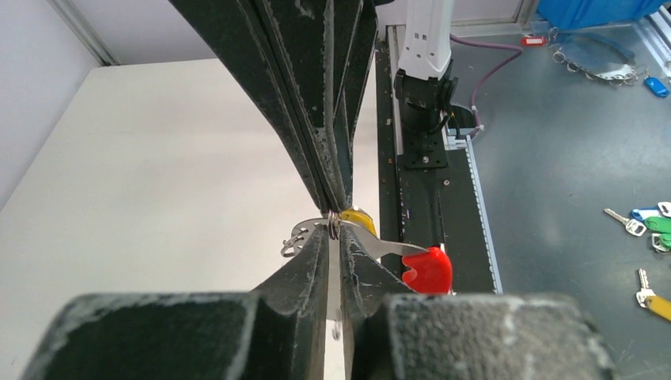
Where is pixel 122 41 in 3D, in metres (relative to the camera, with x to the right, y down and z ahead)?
(-0.541, -0.377, 0.848)

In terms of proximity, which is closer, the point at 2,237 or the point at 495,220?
the point at 495,220

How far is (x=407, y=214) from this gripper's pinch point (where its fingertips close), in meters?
0.403

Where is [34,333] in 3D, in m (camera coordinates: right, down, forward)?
(-0.448, 0.210, 0.499)

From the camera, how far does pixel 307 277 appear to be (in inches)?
3.52

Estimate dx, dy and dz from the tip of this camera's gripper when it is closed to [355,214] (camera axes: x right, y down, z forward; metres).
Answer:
(0.010, -0.008, 0.004)

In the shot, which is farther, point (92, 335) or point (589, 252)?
point (589, 252)

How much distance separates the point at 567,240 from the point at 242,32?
54.6 centimetres

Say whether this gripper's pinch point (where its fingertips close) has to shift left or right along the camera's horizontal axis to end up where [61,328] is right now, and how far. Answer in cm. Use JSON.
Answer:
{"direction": "left", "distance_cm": 2.5}

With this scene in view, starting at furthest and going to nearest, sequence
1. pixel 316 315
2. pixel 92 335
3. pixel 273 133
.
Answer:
pixel 273 133, pixel 316 315, pixel 92 335

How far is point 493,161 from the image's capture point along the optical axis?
0.570 metres

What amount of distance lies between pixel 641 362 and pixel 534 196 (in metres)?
0.238

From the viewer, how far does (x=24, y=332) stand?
0.503 metres

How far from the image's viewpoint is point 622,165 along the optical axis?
1.774 ft

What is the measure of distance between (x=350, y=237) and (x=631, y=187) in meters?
0.595

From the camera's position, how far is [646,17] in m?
0.720

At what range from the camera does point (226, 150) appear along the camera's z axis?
0.650 metres

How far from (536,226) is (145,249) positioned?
2.019 ft

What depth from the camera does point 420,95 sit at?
0.512m

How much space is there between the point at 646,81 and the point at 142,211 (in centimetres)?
95.0

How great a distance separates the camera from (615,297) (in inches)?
17.29

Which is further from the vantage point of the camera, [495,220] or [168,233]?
[168,233]

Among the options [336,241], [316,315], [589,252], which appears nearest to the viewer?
[316,315]

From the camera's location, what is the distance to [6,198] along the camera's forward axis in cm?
64.6

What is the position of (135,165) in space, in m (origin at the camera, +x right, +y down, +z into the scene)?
(-0.391, -0.051, 0.655)

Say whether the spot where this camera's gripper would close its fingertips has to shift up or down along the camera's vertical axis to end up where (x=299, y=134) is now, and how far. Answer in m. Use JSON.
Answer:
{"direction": "up", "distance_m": 0.036}

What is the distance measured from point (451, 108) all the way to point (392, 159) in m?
0.156
